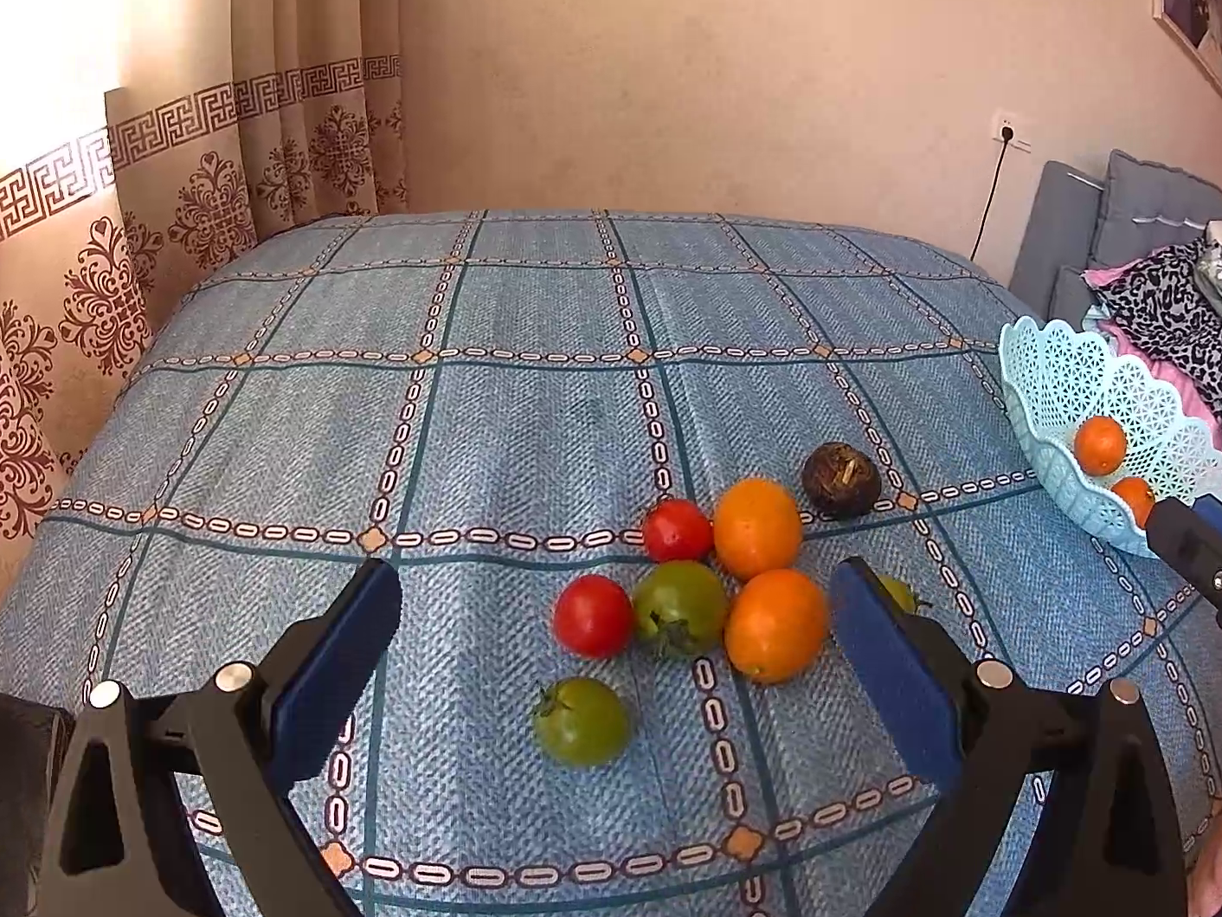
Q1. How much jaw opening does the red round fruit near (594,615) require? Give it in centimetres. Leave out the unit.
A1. 2.7

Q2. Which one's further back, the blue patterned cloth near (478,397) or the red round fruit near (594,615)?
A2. blue patterned cloth

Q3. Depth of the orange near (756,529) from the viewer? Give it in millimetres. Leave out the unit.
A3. 192

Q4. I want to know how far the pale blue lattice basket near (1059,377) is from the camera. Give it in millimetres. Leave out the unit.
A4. 291

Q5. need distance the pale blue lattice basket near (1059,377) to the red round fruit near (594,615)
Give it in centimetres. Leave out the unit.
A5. 37.4

